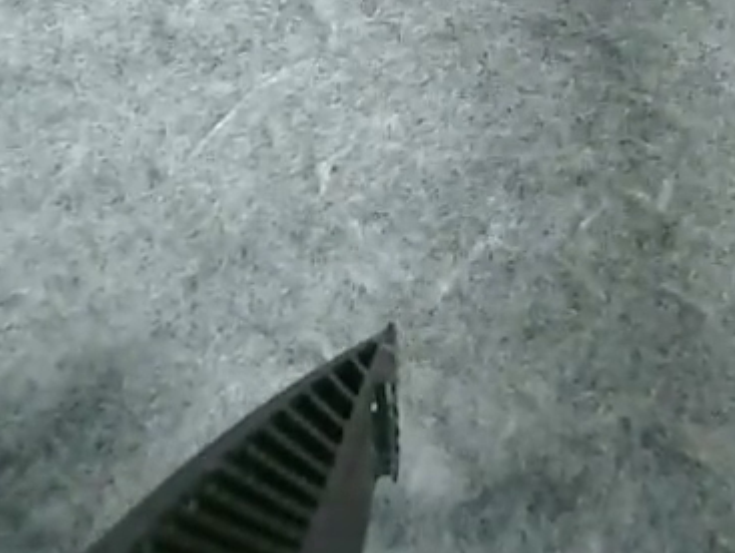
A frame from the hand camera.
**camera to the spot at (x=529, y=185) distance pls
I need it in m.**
Roughly 0.21 m from the viewpoint.

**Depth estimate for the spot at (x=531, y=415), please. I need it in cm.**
That's 18 cm.

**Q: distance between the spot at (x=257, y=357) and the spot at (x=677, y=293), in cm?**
About 9 cm, straight-line.

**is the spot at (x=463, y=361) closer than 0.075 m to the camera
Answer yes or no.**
No

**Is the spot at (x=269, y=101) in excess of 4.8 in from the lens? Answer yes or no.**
Yes

